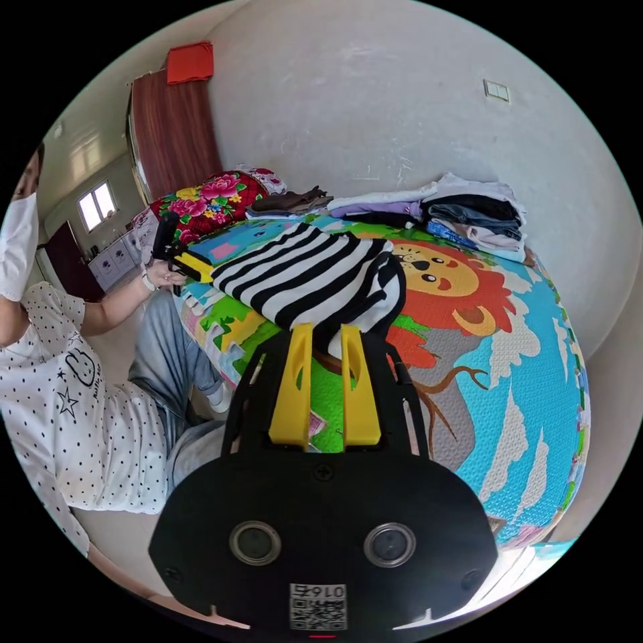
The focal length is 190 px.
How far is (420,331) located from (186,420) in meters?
0.655

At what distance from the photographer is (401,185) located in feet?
2.382

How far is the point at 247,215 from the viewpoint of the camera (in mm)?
922

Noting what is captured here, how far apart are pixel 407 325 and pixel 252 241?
636mm

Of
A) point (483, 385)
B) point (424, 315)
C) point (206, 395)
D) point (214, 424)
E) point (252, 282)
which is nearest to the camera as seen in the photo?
point (483, 385)

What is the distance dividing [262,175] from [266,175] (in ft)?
0.076

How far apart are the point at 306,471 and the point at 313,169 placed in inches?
52.22

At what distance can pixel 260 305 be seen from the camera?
30.4 cm

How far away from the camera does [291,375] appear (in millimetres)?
82

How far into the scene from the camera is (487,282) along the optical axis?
31.6 centimetres

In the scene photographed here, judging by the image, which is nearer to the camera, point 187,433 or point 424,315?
point 424,315

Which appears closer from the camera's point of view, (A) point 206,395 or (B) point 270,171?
(A) point 206,395

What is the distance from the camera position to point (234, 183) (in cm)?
89.8

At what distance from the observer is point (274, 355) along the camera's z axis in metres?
0.091

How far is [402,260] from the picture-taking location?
1.347 ft

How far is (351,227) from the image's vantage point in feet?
2.046

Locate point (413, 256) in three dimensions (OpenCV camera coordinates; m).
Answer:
(0.224, -0.175, 0.420)

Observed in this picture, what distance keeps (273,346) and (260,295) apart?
246mm

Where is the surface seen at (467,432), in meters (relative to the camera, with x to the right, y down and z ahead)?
(0.152, 0.112, 0.146)

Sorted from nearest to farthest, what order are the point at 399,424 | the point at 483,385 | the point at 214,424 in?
1. the point at 399,424
2. the point at 483,385
3. the point at 214,424

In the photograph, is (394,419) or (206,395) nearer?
(394,419)

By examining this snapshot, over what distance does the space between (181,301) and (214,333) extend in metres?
0.278

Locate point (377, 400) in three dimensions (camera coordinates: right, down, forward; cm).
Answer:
(2.2, 3.0, 7.2)
